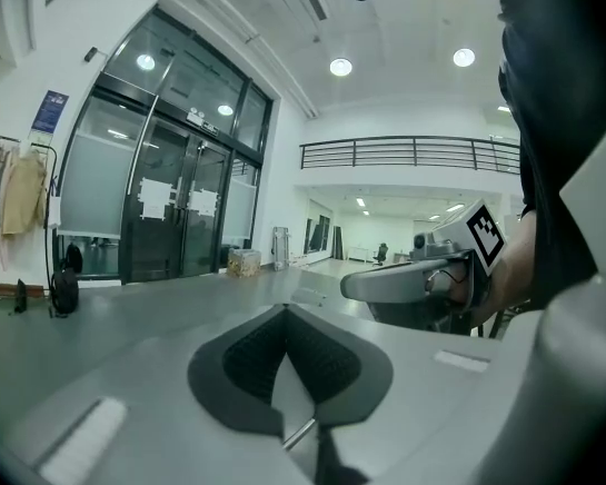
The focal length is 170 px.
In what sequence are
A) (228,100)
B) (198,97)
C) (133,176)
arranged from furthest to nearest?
(228,100) → (198,97) → (133,176)

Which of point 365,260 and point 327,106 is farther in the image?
point 365,260

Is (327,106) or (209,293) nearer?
(209,293)

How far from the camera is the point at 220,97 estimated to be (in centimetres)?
223.0

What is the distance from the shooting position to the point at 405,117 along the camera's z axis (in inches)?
122.06

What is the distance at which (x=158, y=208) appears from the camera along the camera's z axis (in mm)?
1827

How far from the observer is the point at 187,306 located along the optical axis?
5.407 ft

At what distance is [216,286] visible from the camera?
7.855 feet

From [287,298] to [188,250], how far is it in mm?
1785

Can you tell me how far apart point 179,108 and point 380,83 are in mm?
4282

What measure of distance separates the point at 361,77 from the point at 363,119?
105.3 centimetres

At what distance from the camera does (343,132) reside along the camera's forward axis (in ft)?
12.474

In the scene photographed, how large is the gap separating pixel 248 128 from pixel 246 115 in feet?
1.011

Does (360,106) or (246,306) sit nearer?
(246,306)

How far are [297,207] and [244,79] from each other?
351.3 centimetres

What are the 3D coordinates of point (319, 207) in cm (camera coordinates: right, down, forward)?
(68.5, -140.6, 666.1)

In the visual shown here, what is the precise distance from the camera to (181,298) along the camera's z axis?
1.755 m

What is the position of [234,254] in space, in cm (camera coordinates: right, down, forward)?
(-129.7, 23.9, 301.4)

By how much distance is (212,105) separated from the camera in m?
2.148

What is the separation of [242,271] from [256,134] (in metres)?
3.099

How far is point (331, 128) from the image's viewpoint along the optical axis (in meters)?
3.932

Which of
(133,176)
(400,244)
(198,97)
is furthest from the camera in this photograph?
(400,244)

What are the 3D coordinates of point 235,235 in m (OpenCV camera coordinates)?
(-1.414, -0.136, 3.323)
